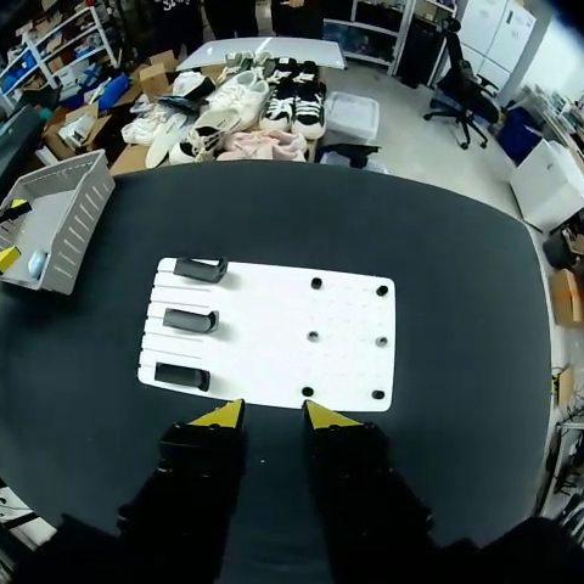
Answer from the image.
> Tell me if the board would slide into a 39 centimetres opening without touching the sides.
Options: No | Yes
Yes
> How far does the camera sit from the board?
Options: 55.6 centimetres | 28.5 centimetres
28.5 centimetres
